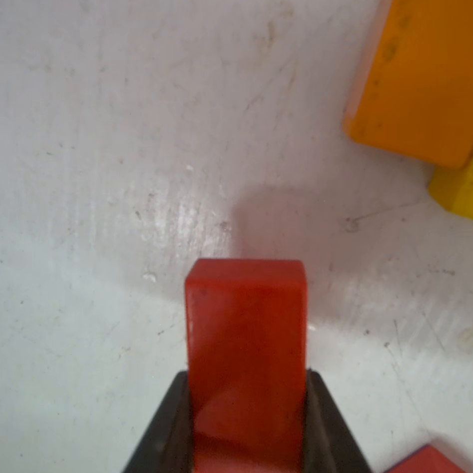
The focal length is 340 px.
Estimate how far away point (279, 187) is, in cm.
10.1
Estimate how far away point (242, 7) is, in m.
0.088
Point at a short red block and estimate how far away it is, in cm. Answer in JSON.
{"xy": [233, 338], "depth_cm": 8.2}
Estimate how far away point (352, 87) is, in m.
0.090
